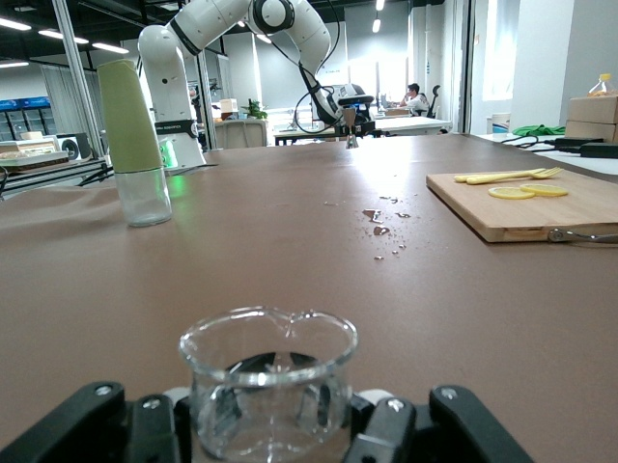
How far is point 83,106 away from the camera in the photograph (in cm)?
183.0

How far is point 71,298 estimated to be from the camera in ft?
1.127

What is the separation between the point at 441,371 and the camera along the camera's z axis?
0.703 ft

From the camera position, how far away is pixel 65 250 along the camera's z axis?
48.0 centimetres

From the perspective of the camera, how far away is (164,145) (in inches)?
42.71

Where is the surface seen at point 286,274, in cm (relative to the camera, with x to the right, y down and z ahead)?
(-2.4, 4.0, 36.1)

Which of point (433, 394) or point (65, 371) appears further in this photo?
point (65, 371)

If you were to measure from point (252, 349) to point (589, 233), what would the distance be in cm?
36.4

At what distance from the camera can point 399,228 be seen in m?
0.468

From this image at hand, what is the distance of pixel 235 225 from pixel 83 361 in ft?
1.010

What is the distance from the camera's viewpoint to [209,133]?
1.776 metres

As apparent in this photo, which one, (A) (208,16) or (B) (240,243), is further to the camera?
(A) (208,16)

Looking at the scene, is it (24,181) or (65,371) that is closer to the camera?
(65,371)

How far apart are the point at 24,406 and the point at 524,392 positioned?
0.276m

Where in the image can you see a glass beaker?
(267,379)

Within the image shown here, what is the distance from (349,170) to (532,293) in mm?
676

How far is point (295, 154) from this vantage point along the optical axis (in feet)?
4.345

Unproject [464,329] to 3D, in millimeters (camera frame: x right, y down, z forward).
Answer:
(104, 65, 252)
